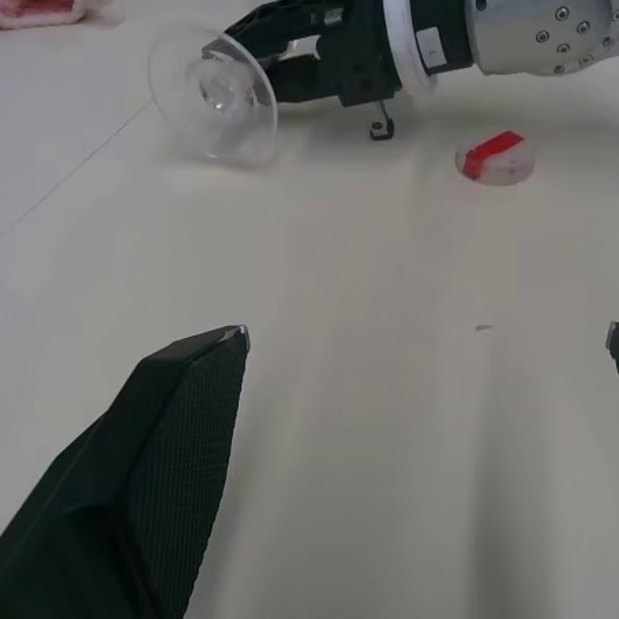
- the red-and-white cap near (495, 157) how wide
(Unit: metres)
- 0.024 metres
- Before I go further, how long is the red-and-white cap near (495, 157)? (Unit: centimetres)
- 3.9 centimetres
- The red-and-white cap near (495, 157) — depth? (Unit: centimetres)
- 26.6 centimetres
